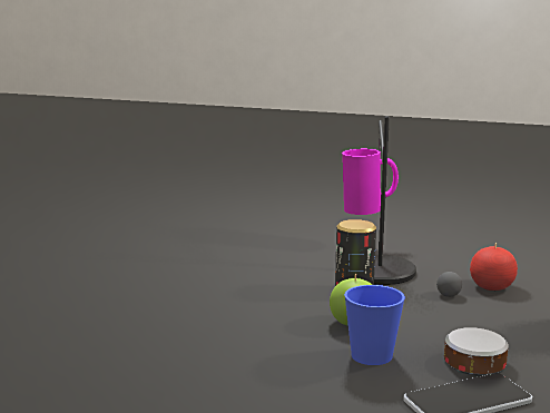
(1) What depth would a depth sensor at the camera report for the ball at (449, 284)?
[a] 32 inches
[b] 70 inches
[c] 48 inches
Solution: c
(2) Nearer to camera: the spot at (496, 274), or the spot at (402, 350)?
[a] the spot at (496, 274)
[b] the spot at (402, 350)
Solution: b
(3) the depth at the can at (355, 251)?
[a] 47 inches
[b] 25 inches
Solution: a
